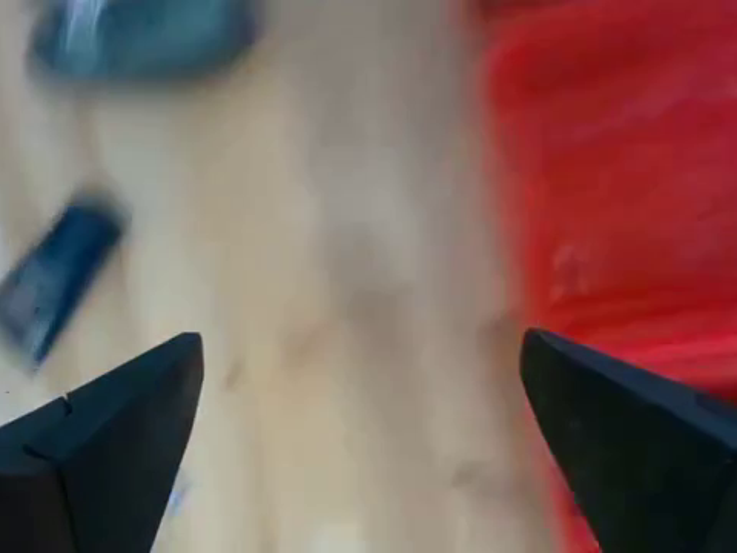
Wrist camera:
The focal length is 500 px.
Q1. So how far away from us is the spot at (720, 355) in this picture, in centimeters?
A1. 16.7 centimeters.

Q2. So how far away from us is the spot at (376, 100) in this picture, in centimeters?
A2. 22.5 centimeters.

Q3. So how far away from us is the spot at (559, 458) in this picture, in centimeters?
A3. 9.7 centimeters.

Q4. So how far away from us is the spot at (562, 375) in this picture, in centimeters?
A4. 9.4 centimeters.

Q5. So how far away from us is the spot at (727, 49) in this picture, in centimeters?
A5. 20.5 centimeters.

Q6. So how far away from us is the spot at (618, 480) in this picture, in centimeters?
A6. 8.2 centimeters.

